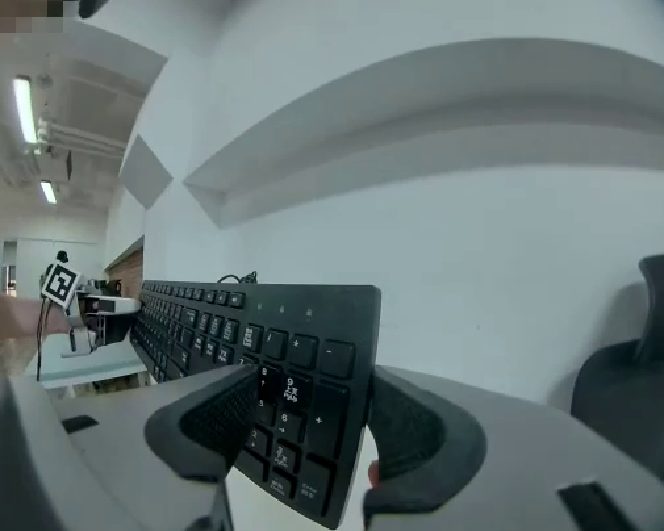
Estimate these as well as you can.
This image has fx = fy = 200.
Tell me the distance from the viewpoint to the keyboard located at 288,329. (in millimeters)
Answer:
The depth is 104 millimeters.
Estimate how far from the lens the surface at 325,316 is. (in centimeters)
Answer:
Looks like 10.1 centimeters.
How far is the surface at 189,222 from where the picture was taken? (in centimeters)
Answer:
It's 57.1 centimeters away.
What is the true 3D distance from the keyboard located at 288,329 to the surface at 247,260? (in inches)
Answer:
21.3 inches or so.
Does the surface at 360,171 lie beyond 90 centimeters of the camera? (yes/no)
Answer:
No
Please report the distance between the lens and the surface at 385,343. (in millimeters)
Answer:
Roughly 386 millimeters.
